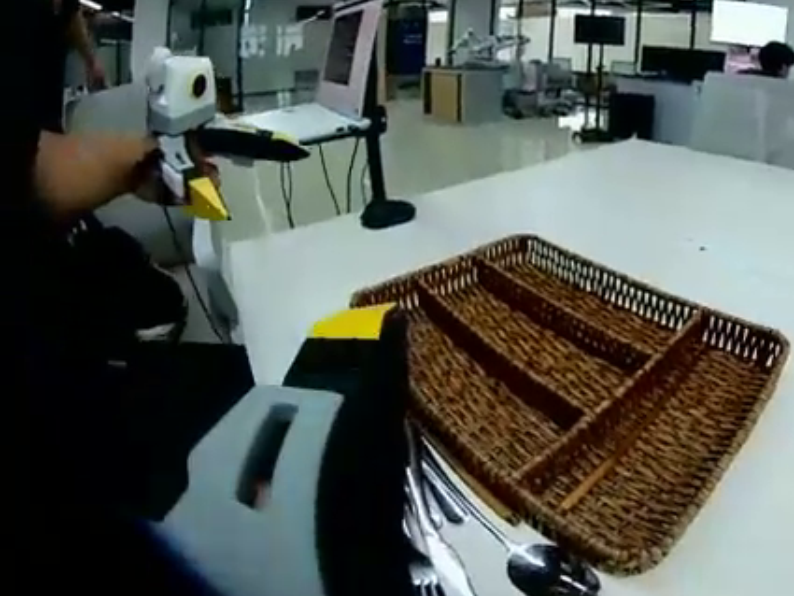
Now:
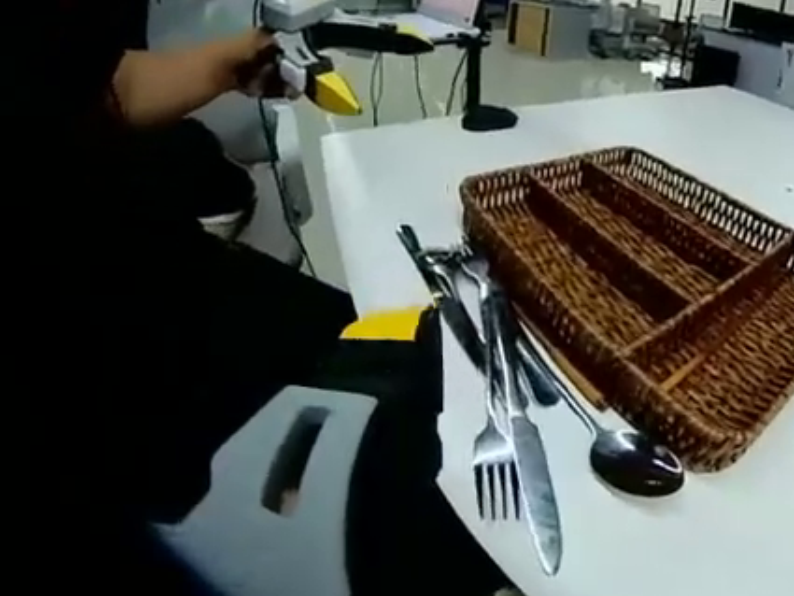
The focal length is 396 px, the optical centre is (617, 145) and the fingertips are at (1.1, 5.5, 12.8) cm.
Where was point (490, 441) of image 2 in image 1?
[416, 564]
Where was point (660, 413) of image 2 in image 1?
[563, 533]
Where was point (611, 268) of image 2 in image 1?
[508, 375]
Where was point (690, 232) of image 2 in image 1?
[587, 327]
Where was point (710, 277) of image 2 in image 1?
[616, 370]
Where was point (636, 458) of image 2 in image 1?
[545, 575]
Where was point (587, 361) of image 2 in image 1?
[488, 480]
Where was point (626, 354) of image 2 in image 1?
[518, 478]
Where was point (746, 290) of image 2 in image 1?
[656, 379]
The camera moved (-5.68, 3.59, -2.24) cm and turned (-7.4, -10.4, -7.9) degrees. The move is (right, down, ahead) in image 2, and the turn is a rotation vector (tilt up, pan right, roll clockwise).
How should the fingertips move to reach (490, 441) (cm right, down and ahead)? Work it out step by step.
Same point in image 1: (416, 564)
Lens distortion: too large to triangulate
Depth by eye ≈ 18.5 cm
Right of the camera ≈ -7.9 cm
Down from the camera ≈ 18.5 cm
Offset = (right, down, depth) - fingertips = (-7.9, 18.5, 18.5) - (1.1, 5.5, 12.8) = (-9.0, 13.0, 5.7) cm
Would the fingertips close on that exact spot? no
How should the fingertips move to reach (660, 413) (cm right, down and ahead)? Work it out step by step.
Same point in image 1: (563, 533)
Lens distortion: too large to triangulate
Depth by eye ≈ 19.5 cm
Right of the camera ≈ 2.6 cm
Down from the camera ≈ 16.0 cm
Offset = (right, down, depth) - fingertips = (2.6, 16.0, 19.5) - (1.1, 5.5, 12.8) = (1.5, 10.5, 6.7) cm
Would the fingertips close on that exact spot? no
